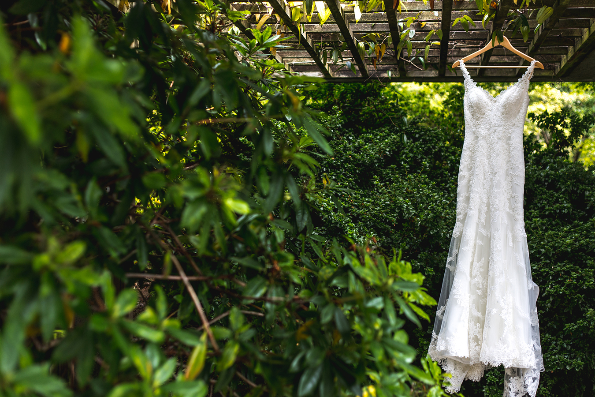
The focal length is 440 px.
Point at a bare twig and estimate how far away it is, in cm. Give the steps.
Location: (187, 287)
Opposite edges: (141, 222), (218, 352)
Span in pixels = √((218 − 141)² + (352 − 222)²) = 151 px
Physical span ≈ 33.5 cm
Distance from the camera = focal length × physical span ÷ span in pixels = 440 × 33.5 ÷ 151 = 97.6 cm
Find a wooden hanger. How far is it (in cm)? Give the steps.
Location: (503, 44)
Opposite edges: (452, 64), (540, 62)
Span in pixels = √((540 − 452)² + (64 − 62)²) = 88 px
Physical span ≈ 40.1 cm
Distance from the camera = focal length × physical span ÷ span in pixels = 440 × 40.1 ÷ 88 = 200.5 cm
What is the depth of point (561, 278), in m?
2.47
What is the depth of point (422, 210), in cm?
272.4
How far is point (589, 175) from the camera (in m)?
2.92
